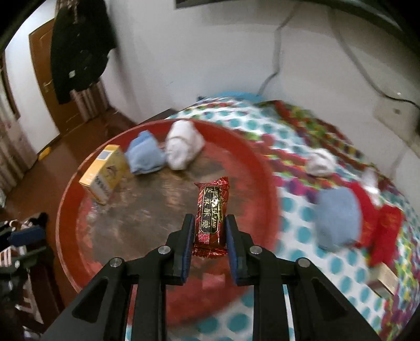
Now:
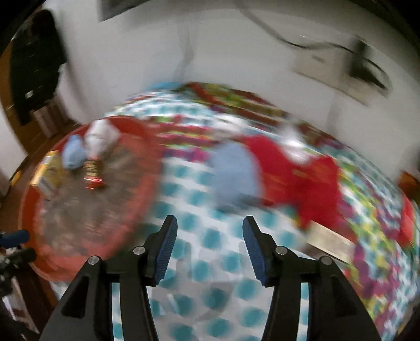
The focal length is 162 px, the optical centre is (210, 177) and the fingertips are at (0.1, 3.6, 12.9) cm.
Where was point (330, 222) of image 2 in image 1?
[390, 263]
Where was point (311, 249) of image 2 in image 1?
[375, 283]
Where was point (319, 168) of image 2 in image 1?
[390, 217]
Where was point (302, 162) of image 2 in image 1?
[378, 208]
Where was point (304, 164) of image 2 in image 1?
[380, 210]
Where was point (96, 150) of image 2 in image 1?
[181, 158]
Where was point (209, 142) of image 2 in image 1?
[304, 174]
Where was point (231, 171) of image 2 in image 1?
[340, 214]
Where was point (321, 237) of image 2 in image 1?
[384, 274]
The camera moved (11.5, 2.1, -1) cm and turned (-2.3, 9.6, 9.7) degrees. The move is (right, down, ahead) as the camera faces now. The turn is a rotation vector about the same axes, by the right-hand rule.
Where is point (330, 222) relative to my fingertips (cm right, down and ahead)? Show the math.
In image 1: (390, 263)
Lens distortion: too large to triangulate
Estimated depth ≈ 15.4 cm
Right of the camera ≈ 14.9 cm
Down from the camera ≈ 5.6 cm
From the fingertips = (right, down, depth) − fingertips = (14.9, 5.6, 15.4) − (0.1, 3.6, 12.9) = (14.8, 2.0, 2.5) cm
Would closing now pinch that exact spot? no
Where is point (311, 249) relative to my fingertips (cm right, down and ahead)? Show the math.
In image 1: (375, 283)
Lens distortion: too large to triangulate
Estimated depth ≈ 13.6 cm
Right of the camera ≈ 10.8 cm
Down from the camera ≈ 7.7 cm
From the fingertips = (right, down, depth) − fingertips = (10.8, 7.7, 13.6) − (0.1, 3.6, 12.9) = (10.7, 4.1, 0.7) cm
Would closing now pinch that exact spot? no
